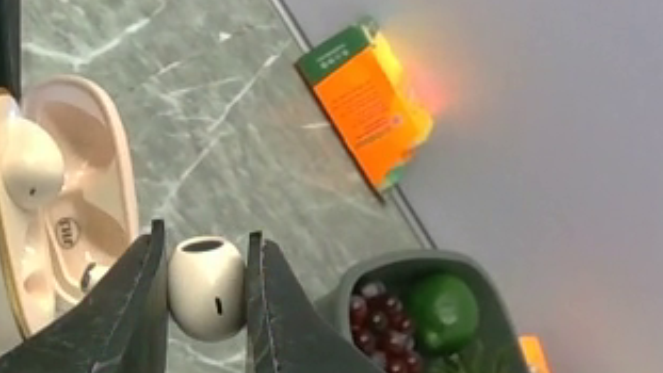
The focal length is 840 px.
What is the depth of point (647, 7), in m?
0.68
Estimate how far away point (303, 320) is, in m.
0.10
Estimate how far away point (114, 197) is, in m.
0.18
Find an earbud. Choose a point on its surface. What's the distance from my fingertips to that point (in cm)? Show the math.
Where the fingertips would meet: pixel (205, 257), depth ≈ 14.9 cm
Earbud: pixel (207, 263), depth ≈ 14.4 cm
Ahead = object depth - fingertip depth = 14.4 - 14.9 = -0.5 cm
Right of the fingertips ≈ 0.1 cm
Down from the fingertips ≈ 0.0 cm
Distance = √(ahead² + right² + down²) = √((-0.5)² + 0.1² + 0.0²) = 0.5 cm
